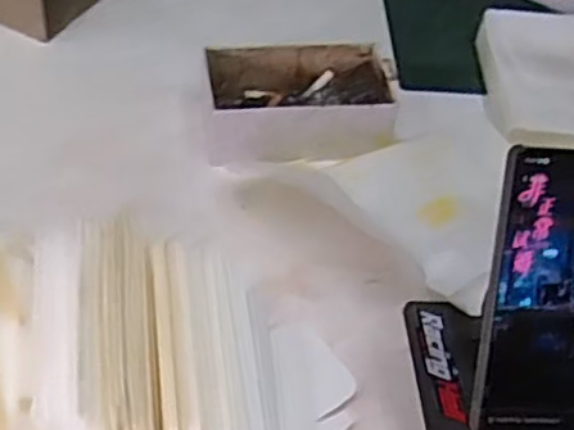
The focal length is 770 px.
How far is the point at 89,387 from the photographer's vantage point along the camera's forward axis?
408mm

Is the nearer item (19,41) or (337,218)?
(337,218)

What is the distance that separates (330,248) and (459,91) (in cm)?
28.2

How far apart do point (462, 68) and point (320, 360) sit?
0.431 m

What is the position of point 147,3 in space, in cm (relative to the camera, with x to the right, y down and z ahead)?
(-15.1, -22.7, 83.3)

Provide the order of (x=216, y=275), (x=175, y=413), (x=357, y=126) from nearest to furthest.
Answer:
1. (x=175, y=413)
2. (x=216, y=275)
3. (x=357, y=126)

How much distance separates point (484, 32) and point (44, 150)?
47.4 cm

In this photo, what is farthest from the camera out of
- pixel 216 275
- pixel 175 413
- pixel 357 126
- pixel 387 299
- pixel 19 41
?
pixel 19 41

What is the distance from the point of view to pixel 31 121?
69.7 cm

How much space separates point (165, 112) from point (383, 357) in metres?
0.313

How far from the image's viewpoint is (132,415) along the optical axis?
16.23 inches

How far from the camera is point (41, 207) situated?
0.621 meters

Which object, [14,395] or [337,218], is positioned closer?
[14,395]

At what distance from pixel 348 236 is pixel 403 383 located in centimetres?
13.7

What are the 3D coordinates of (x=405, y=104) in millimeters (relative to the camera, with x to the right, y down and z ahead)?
(115, -107, 769)

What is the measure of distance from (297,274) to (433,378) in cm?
13.1

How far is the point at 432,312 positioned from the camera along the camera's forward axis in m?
0.575

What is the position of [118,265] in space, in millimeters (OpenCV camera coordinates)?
(-107, 32, 478)

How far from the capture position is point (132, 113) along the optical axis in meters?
0.713

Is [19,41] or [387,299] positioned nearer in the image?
[387,299]

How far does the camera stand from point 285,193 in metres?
0.654

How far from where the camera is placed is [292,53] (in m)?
0.726

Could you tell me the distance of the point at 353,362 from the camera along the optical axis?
21.51 inches
